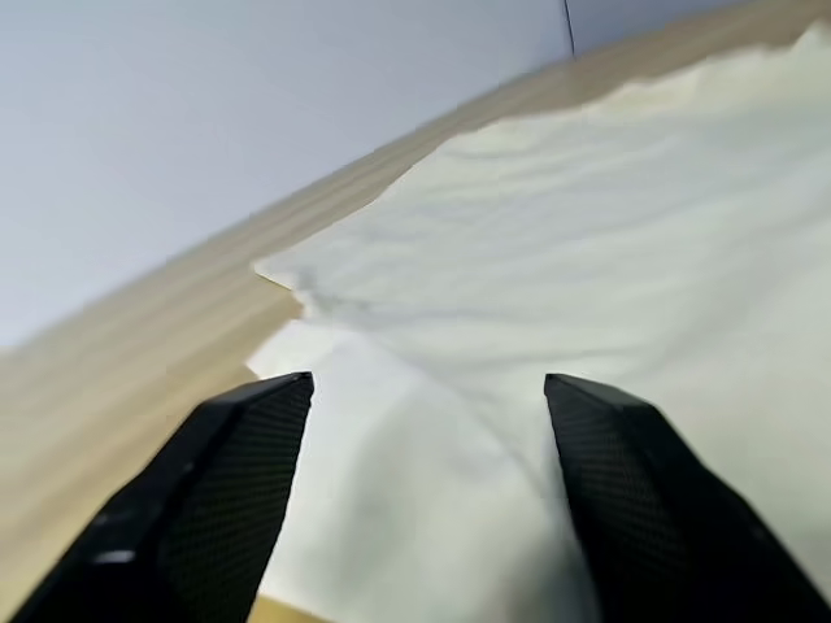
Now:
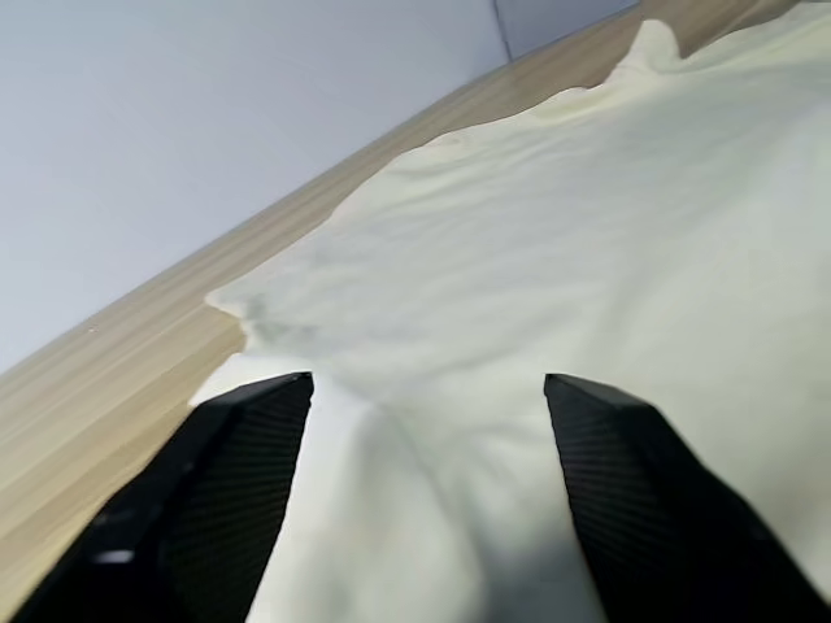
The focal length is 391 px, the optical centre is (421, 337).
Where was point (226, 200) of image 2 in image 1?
[307, 160]
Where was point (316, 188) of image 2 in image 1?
[396, 149]
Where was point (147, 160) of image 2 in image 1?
[237, 115]
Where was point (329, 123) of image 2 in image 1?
[409, 85]
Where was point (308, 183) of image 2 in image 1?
[386, 145]
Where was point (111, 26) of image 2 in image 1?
out of view
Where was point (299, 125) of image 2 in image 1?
[380, 85]
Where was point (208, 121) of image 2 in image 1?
[295, 78]
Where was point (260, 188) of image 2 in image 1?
[339, 149]
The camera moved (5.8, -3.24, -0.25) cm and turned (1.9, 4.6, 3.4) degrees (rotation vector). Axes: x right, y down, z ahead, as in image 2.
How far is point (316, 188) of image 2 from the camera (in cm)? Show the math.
In image 1: (396, 149)
Lens distortion: small
With the camera's turn undone = (396, 149) rotated by (-1.9, -4.6, -3.4) degrees = (354, 166)
Disparity in x = 354 − 316 = 38 px
Pixels from centre = 354 − 421 = -67 px
Depth = (focal length × move right − pixels from centre × move ahead) / disparity = (391 × 5.8 − (-67) × (-0.25)) / 38 = (2267.8 − 16.75) / 38 = 2251.05 / 38 = 59.2 cm
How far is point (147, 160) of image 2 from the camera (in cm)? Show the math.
In image 1: (237, 115)
Lens distortion: small
With the camera's turn undone = (237, 115) rotated by (-1.9, -4.6, -3.4) degrees = (188, 135)
Disparity in x = 188 − 147 = 41 px
Pixels from centre = 188 − 421 = -233 px
Depth = (focal length × move right − pixels from centre × move ahead) / disparity = (391 × 5.8 − (-233) × (-0.25)) / 41 = (2267.8 − 58.25) / 41 = 2209.55 / 41 = 53.9 cm
